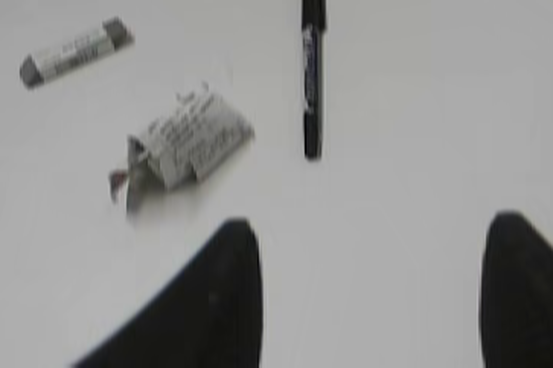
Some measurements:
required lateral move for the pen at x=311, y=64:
Left.
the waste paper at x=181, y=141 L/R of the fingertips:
Left.
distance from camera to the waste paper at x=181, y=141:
37 cm.
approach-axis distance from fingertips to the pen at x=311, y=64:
31 cm.
